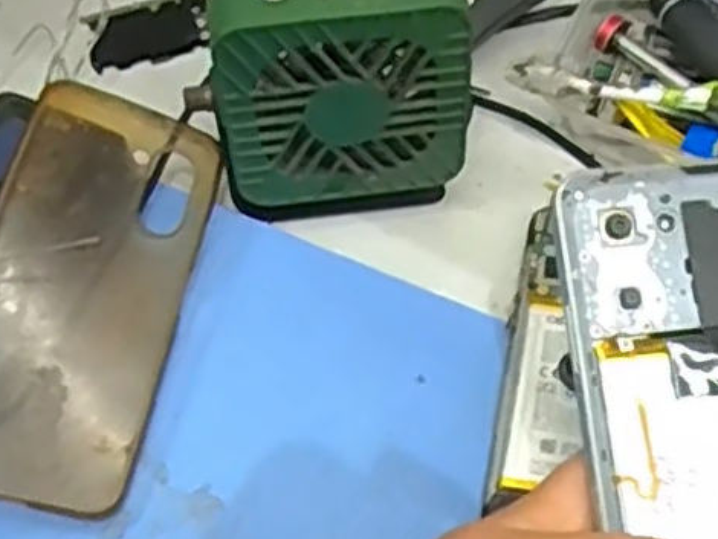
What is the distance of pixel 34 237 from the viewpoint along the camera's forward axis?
39.8cm

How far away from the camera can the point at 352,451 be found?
0.38 meters

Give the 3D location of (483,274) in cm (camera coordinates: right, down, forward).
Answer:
(5.3, 0.2, 42.5)

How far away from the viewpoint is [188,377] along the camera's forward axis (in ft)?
1.30

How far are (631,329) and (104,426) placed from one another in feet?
0.68

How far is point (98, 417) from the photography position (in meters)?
0.38

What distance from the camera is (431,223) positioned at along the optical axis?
1.445ft

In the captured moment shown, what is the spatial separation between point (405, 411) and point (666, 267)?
141 mm

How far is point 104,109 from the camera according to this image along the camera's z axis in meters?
0.42

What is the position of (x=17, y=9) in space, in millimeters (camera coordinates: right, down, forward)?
(-175, -133, 524)

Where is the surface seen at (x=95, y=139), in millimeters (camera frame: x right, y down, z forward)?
(-107, -53, 414)

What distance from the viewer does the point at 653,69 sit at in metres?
0.46

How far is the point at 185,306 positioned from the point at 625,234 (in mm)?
197

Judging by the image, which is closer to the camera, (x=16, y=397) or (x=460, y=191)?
(x=16, y=397)

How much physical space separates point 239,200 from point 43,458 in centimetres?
13.0

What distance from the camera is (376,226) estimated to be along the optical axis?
0.44m

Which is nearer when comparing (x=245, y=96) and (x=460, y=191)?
(x=245, y=96)

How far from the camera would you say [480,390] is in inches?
15.45

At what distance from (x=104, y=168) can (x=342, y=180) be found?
0.318 feet

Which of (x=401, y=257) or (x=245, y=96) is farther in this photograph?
(x=401, y=257)

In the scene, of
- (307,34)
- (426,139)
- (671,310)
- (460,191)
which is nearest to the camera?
(671,310)

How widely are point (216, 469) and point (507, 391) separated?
11.5 centimetres

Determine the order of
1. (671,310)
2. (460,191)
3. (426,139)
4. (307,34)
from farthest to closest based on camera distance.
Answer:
(460,191)
(426,139)
(307,34)
(671,310)
